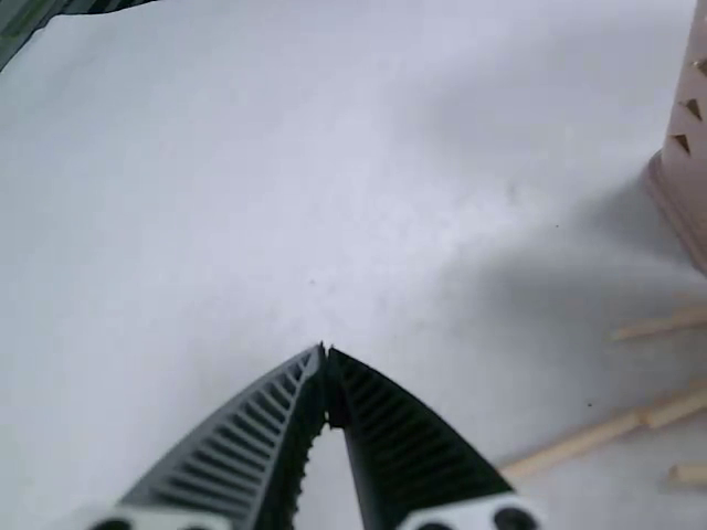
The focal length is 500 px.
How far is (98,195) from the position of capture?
321 millimetres

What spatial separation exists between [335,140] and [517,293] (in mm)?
137

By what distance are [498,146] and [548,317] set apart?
9.3 cm

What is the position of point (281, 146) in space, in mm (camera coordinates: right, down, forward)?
(-43, -70, 292)

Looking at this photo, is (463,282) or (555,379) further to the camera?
(463,282)

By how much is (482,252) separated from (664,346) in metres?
0.07

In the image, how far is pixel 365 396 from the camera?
111 mm

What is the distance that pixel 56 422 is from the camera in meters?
0.24

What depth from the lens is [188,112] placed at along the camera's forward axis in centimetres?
34.0

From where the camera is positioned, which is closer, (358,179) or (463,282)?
(463,282)

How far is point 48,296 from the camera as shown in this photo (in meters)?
0.28

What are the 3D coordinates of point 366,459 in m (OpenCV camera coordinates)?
(0.002, 0.036, 0.094)

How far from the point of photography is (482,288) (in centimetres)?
20.6

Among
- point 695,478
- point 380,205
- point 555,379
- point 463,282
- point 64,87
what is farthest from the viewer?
point 64,87

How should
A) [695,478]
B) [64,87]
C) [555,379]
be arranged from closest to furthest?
[695,478]
[555,379]
[64,87]

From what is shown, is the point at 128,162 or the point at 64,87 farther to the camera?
the point at 64,87

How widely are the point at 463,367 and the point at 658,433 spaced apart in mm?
65

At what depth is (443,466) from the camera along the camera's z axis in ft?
0.29

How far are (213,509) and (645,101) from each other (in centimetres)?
24.5

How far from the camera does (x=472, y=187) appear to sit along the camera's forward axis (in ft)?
0.77

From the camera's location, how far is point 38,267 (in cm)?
30.2

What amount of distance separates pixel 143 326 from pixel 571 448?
0.20 metres

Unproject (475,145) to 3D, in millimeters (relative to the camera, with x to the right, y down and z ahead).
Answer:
(60, -60, 247)
